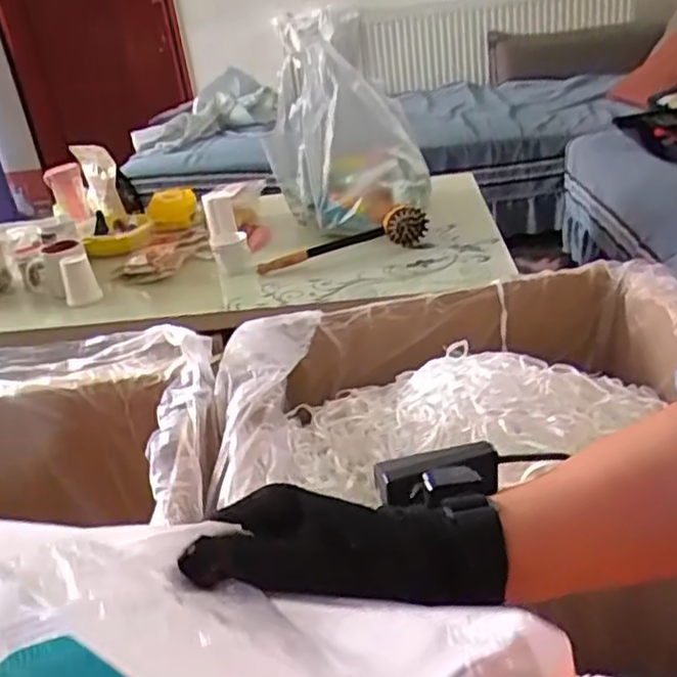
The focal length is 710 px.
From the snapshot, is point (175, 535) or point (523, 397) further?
point (523, 397)

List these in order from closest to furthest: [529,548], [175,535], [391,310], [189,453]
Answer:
[175,535] < [529,548] < [189,453] < [391,310]

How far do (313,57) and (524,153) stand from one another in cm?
102.9

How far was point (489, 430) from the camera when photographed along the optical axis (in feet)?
2.330

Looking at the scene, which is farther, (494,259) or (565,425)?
(494,259)

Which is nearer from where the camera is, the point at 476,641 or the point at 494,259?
the point at 476,641

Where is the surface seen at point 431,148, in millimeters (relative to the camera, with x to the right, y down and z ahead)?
(311, -637, 2366)

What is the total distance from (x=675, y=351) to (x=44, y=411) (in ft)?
2.537

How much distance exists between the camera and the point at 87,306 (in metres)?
1.386

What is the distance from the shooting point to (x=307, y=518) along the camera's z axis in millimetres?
333

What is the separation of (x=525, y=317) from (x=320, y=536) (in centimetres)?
73.1

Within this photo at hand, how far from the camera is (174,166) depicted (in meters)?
2.437

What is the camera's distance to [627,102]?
8.284 feet

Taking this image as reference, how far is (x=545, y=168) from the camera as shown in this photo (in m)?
2.382

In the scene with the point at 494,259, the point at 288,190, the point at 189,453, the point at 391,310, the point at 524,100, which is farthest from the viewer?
the point at 524,100

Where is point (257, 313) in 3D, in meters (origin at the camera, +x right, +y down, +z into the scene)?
(-0.153, -0.047, 1.330)

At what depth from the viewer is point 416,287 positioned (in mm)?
1358

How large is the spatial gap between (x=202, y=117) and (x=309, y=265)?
5.180ft

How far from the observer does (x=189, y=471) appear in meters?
0.684

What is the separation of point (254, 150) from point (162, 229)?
0.944m

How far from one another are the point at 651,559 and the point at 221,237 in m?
1.185

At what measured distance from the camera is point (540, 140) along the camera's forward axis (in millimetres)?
2387

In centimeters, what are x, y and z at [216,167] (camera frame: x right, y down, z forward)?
(-42.2, -59.2, 243.7)
